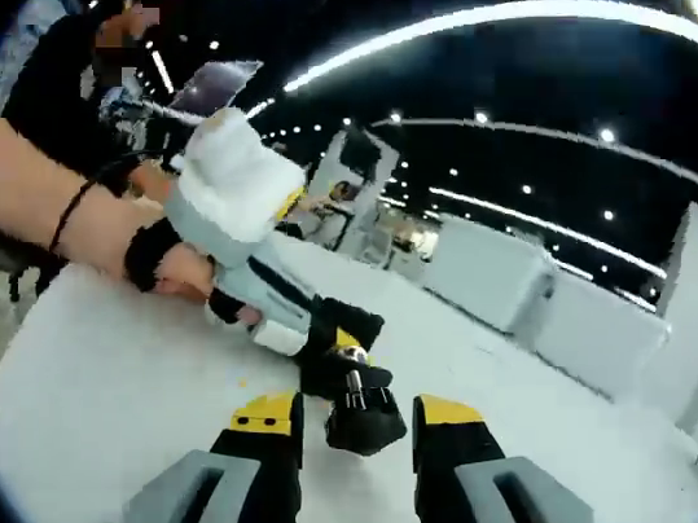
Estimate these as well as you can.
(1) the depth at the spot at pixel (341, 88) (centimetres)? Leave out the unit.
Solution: 388.5
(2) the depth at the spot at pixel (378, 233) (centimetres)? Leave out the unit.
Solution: 361.3
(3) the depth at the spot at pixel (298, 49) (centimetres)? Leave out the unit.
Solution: 297.5
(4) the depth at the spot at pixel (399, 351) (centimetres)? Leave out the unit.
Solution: 29.8
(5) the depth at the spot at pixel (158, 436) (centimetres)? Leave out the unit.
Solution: 7.7
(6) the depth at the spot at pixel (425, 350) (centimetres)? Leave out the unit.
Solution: 33.8
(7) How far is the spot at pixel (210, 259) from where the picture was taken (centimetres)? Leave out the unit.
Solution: 15.0
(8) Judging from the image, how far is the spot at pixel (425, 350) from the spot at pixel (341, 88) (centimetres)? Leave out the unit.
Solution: 464.0
